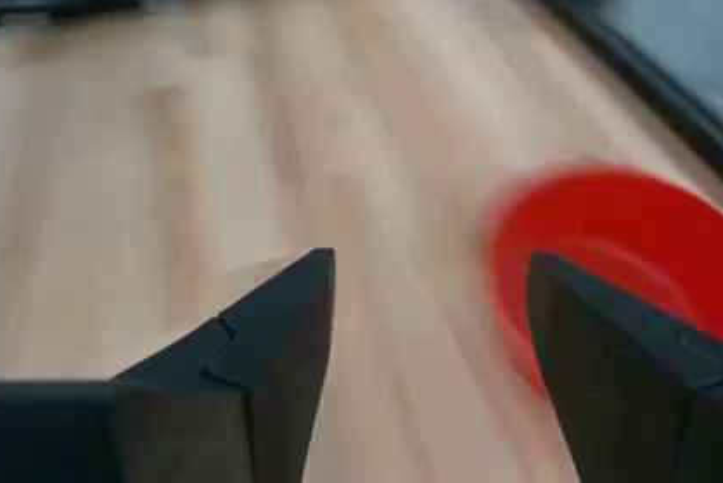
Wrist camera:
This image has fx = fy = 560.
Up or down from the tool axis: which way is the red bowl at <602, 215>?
down
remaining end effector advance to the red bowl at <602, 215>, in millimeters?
about 155 mm
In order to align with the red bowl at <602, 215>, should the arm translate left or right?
right
